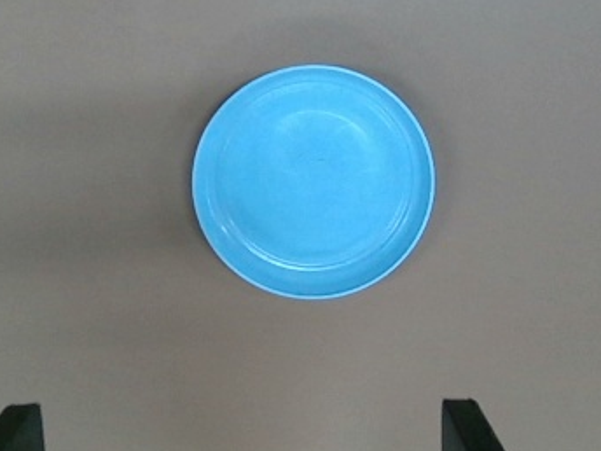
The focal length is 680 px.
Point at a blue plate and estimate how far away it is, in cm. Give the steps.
Location: (315, 182)
Edge pixels: (228, 97), (398, 267)
Apparent size = √((398 - 228)² + (267 - 97)²) = 240 px
Real size ≈ 19.8 cm
Distance from the camera = focal length · real size / apparent size = 680 · 19.8 / 240 = 56.1 cm
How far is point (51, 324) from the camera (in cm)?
60.8
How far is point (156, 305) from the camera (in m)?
0.60
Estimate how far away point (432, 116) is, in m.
0.56
